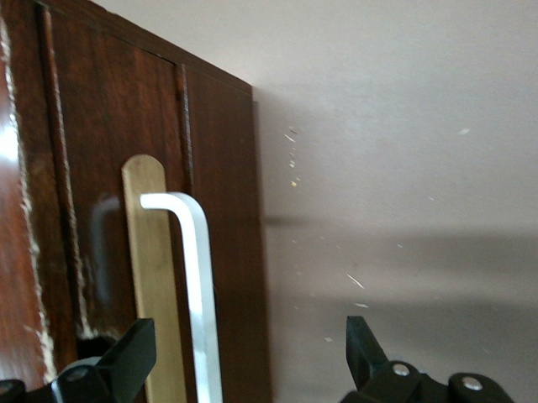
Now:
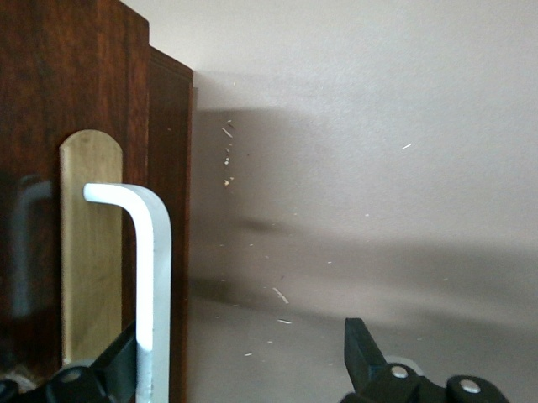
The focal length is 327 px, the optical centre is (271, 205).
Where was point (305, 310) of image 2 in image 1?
[380, 292]
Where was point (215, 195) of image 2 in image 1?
[284, 196]
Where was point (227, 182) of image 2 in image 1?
[294, 183]
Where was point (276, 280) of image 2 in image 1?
[350, 268]
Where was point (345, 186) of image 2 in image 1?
[408, 175]
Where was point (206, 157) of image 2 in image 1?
[272, 163]
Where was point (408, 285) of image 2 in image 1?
[478, 259]
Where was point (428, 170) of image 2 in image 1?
[487, 151]
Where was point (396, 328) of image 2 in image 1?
[471, 301]
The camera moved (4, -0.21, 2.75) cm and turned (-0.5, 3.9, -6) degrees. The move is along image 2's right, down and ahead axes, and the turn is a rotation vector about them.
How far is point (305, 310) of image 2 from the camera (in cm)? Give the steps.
In image 1: (380, 292)
Lens distortion: small
With the camera's turn undone = (380, 292) rotated by (0.5, -3.9, 6) degrees = (346, 297)
Parallax in x = 346 - 305 = 41 px
Pixels from centre = 346 - 271 = 75 px
Depth = (focal length * move right - pixels from centre * move ahead) / parallax = (327 * 4 - 75 * 2.75) / 41 = (1308 - 206.25) / 41 = 1101.75 / 41 = 26.9 cm
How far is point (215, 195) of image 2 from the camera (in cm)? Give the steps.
In image 1: (284, 196)
Lens distortion: small
With the camera's turn undone = (284, 196) rotated by (0.5, -3.9, 6) degrees = (263, 193)
Parallax in x = 263 - 215 = 48 px
Pixels from centre = 263 - 271 = -8 px
Depth = (focal length * move right - pixels from centre * move ahead) / parallax = (327 * 4 - (-8) * 2.75) / 48 = (1308 - (-22)) / 48 = 1330 / 48 = 27.7 cm
